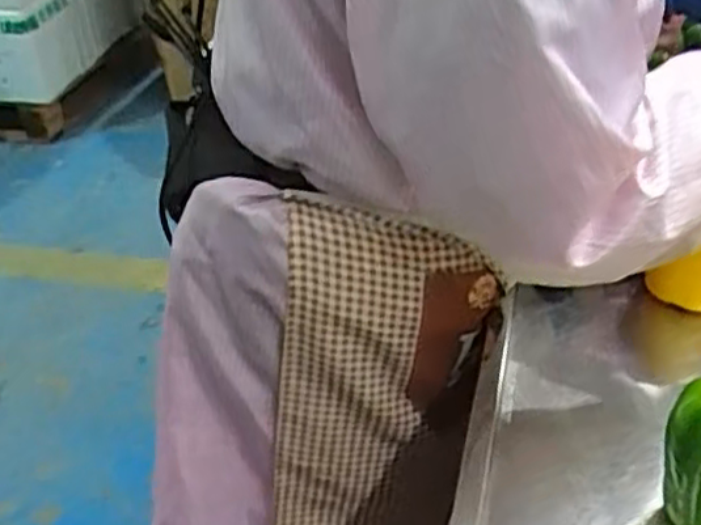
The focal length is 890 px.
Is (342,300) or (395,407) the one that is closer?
(342,300)

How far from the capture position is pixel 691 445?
0.547 meters

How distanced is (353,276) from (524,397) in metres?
0.241

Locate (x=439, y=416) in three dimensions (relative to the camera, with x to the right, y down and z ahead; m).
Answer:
(0.084, 0.147, 0.834)

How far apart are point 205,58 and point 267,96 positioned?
192 millimetres

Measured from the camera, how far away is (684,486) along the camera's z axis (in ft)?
1.850

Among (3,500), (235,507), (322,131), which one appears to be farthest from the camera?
(3,500)

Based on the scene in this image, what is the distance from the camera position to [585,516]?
60.7 cm

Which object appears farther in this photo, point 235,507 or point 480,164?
point 235,507

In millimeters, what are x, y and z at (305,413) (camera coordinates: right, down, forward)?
(-41, 138, 817)

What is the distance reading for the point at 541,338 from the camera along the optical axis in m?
0.835

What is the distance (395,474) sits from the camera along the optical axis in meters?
0.876

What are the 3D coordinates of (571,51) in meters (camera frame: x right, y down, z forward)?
(0.130, -0.124, 0.517)

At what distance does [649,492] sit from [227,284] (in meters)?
0.377

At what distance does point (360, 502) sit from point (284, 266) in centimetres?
30.4

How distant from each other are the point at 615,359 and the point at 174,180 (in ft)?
1.471

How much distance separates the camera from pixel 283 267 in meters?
0.727

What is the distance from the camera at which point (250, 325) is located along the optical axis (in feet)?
2.549

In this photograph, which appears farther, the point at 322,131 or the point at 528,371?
the point at 528,371

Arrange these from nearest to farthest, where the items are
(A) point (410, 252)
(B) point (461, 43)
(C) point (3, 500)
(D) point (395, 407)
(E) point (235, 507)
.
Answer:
1. (B) point (461, 43)
2. (A) point (410, 252)
3. (D) point (395, 407)
4. (E) point (235, 507)
5. (C) point (3, 500)

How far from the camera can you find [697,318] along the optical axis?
0.800 metres

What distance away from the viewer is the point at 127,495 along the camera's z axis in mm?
1747

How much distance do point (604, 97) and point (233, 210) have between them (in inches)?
12.78
